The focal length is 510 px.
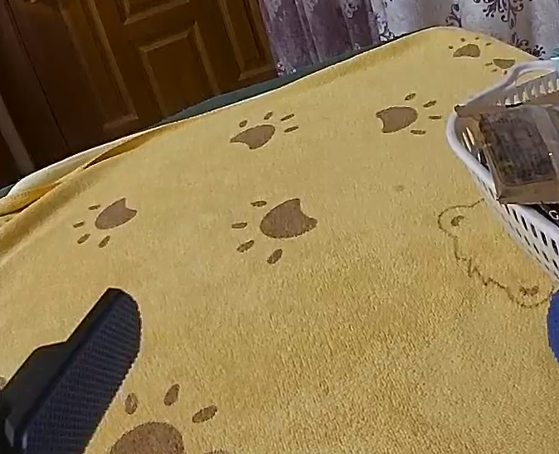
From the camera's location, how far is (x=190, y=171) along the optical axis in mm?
449

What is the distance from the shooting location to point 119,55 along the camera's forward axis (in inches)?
50.66

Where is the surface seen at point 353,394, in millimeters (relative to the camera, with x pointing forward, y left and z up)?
(233, -33, -81)

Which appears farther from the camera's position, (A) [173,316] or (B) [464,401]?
(A) [173,316]

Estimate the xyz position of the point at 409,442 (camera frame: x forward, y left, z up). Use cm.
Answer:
(20.4, -5.3, -9.6)

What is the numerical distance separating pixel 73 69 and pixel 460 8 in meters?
1.090

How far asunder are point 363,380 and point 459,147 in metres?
0.123

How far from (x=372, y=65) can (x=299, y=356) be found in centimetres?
35.8

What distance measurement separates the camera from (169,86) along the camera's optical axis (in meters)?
1.361

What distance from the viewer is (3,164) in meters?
1.279

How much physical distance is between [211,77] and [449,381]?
1.278m

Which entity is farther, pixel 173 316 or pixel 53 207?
pixel 53 207

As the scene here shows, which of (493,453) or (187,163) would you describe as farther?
(187,163)

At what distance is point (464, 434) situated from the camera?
19.8 cm

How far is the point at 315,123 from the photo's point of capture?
0.450 meters

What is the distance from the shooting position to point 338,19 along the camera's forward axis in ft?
3.171

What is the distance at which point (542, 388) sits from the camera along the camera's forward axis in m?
0.199

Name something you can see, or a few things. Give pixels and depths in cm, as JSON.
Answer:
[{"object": "yellow paw-print cloth", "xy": [264, 303], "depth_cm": 29.8}]
